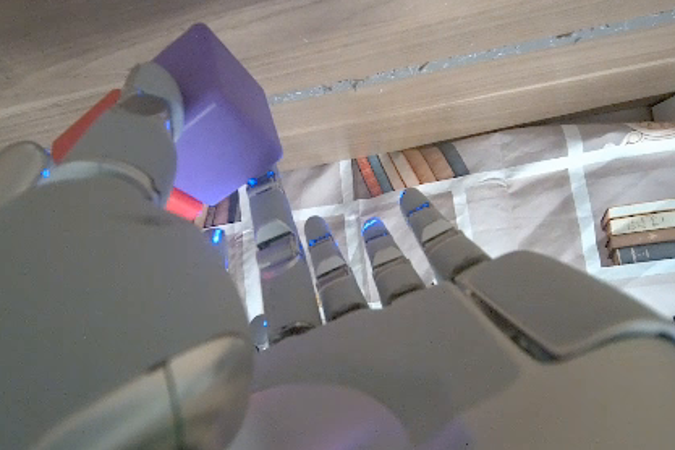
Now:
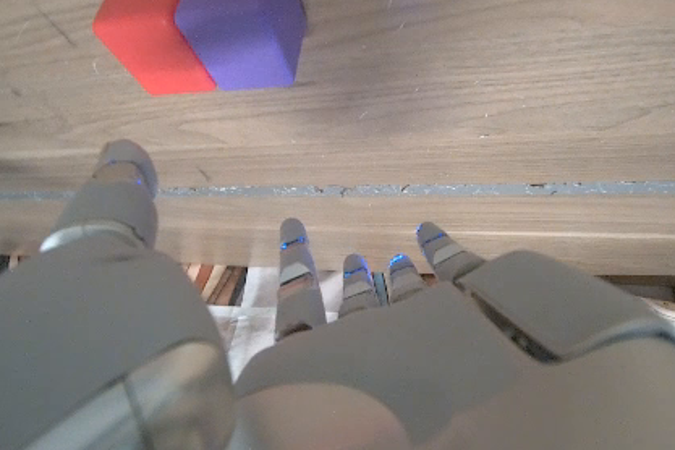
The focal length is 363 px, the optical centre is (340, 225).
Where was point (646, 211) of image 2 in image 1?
[660, 39]
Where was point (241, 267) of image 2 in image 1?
hidden
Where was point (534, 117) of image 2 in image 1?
out of view
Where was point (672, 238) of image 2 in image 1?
[671, 61]
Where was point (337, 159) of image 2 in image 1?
[354, 51]
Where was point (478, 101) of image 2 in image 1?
out of view
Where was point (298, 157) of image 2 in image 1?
[309, 58]
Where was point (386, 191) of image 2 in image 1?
[400, 74]
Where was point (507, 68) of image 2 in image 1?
out of view
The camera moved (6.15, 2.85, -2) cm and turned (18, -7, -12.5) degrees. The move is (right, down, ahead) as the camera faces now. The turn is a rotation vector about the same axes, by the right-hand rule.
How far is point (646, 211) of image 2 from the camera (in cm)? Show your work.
In image 1: (660, 39)
Lens distortion: small, but non-square pixels can throw off triangulation
Depth by eye ≈ 32.0 cm
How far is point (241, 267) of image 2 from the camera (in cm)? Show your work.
In image 1: hidden, so can't triangulate
Depth by eye ≈ 64.3 cm
